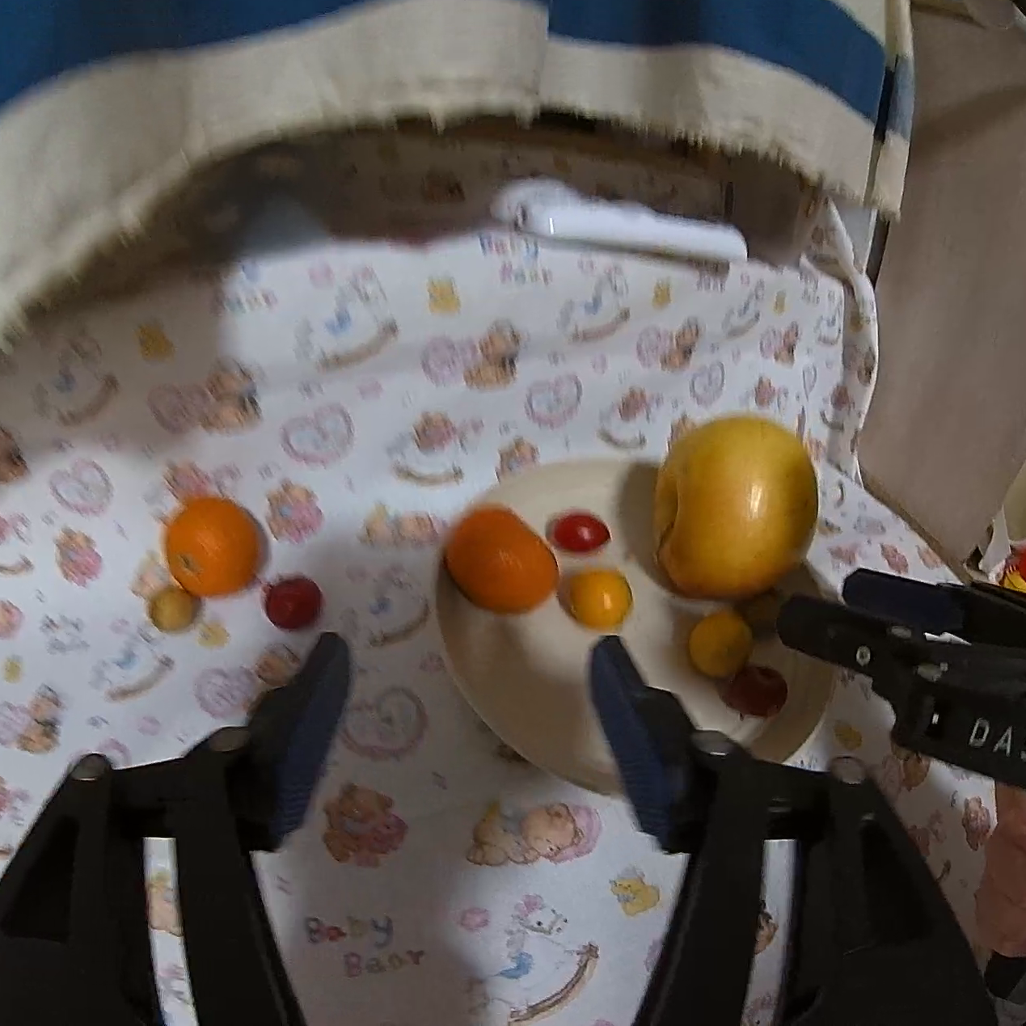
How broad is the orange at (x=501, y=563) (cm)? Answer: 4.8 centimetres
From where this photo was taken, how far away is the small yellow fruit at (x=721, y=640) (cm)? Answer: 18.3 centimetres
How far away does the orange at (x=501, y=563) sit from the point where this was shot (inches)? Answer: 7.8 inches
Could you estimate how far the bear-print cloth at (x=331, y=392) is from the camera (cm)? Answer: 22.6 centimetres
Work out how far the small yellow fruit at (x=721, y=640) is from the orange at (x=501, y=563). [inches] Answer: 3.9 inches
